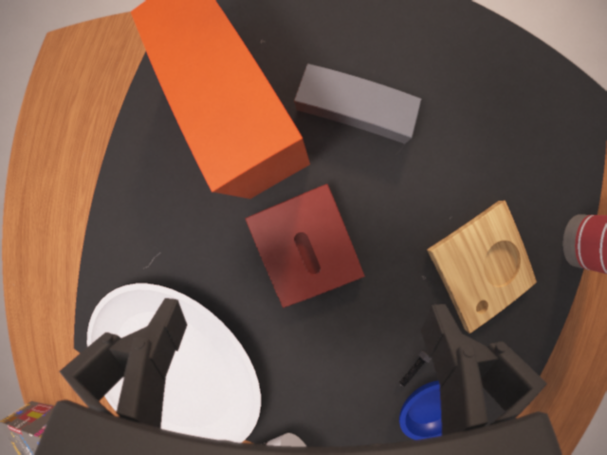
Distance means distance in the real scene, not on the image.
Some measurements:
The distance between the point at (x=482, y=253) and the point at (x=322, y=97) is 14.5 cm.
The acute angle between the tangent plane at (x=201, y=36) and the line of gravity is 90 degrees.
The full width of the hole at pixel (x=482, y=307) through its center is 1.0 cm.
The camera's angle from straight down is 5 degrees.
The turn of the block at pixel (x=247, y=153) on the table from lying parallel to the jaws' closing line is 59 degrees.
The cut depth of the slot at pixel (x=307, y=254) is 0.5 cm.
